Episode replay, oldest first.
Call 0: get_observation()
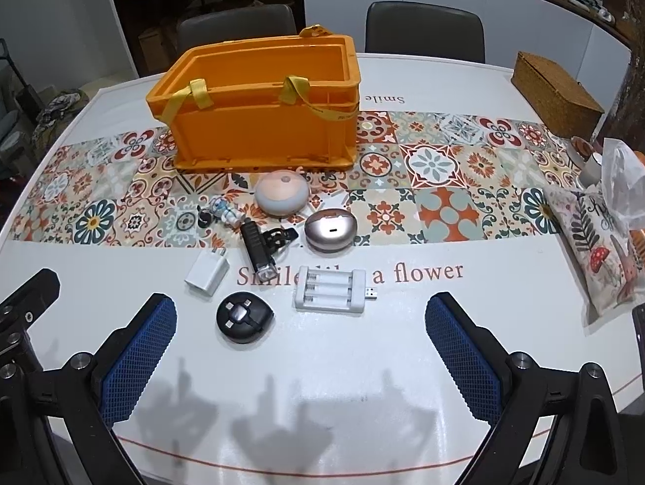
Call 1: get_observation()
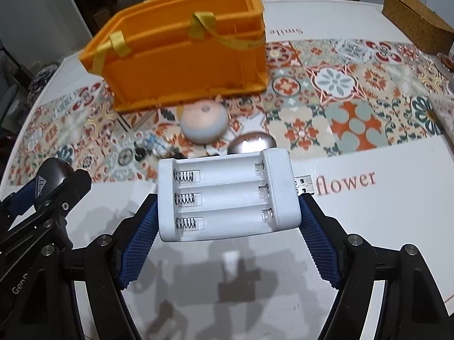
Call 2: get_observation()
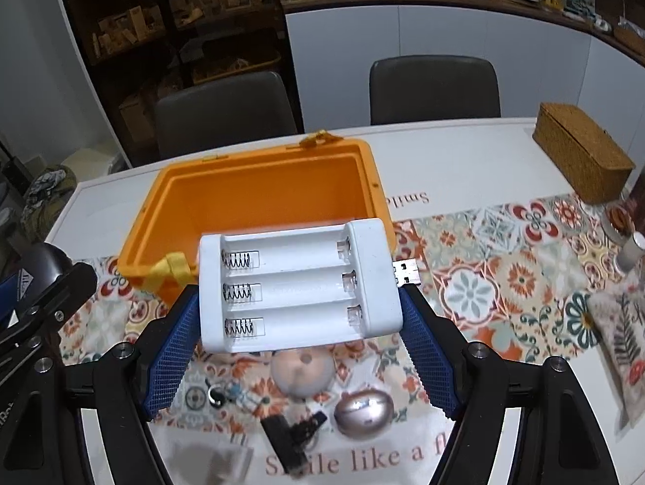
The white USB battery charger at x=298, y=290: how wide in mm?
approx. 46 mm
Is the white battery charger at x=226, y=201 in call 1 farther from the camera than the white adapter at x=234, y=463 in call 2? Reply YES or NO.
NO
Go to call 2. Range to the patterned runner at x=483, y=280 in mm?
approx. 368 mm
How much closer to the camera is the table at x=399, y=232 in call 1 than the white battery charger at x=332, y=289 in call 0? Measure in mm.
140 mm
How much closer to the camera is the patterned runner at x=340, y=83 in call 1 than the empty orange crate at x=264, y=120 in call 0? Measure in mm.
52 mm
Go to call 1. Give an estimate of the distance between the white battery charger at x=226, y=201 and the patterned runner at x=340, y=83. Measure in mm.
approx. 336 mm
